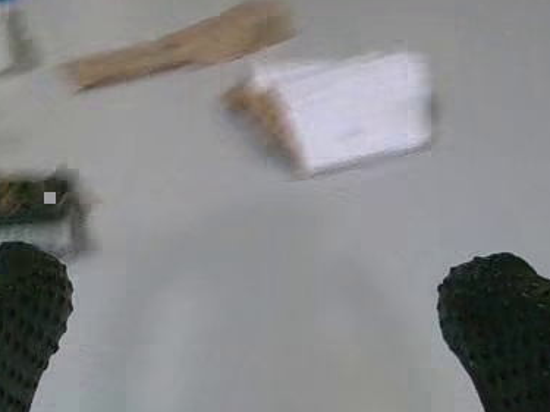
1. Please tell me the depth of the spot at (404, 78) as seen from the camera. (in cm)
about 31.9 centimetres
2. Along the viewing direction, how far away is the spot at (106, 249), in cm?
about 23.2 centimetres
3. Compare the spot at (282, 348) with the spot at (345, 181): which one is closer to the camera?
the spot at (282, 348)
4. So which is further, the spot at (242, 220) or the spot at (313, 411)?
the spot at (242, 220)
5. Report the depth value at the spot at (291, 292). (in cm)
about 21.5 centimetres
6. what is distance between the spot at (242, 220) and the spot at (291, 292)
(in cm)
about 4.6 centimetres
